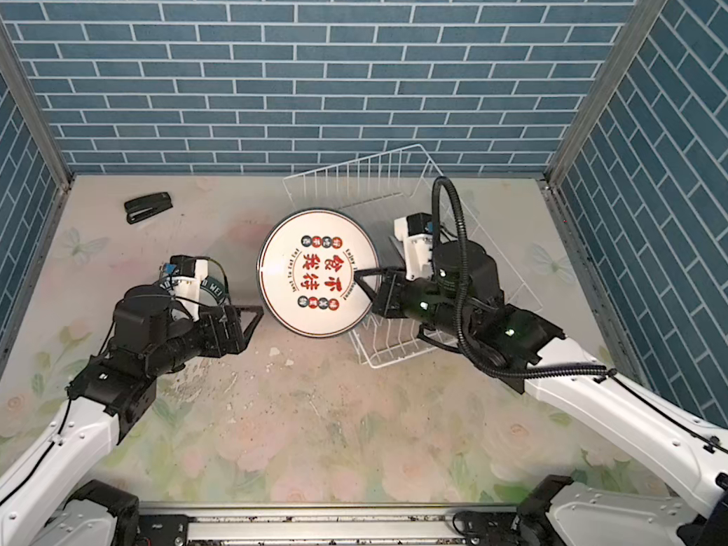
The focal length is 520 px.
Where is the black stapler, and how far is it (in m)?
(153, 204), 1.147 m
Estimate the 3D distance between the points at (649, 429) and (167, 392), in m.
0.701
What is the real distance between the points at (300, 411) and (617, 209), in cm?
75.7
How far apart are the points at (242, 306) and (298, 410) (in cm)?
26.5
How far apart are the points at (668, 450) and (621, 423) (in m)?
0.038
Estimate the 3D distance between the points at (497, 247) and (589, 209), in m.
0.337
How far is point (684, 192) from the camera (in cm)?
86.7
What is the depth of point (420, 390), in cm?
90.5
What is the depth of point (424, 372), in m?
0.926
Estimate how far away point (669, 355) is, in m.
0.905
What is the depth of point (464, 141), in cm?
119.7
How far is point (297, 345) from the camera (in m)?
0.959
